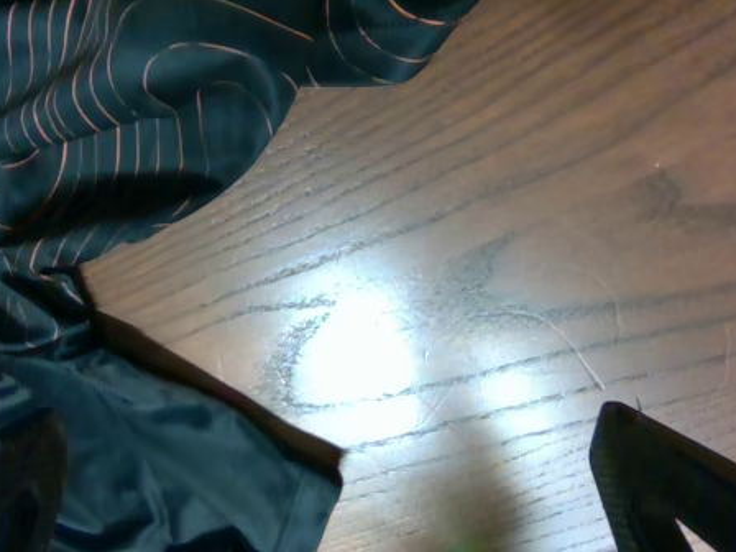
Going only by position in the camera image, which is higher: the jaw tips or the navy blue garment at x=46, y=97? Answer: In the camera image, the navy blue garment at x=46, y=97 appears higher than the jaw tips.
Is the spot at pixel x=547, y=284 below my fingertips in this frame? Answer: No.
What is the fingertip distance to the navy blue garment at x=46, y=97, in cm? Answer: I'd put it at 17.5 centimeters.
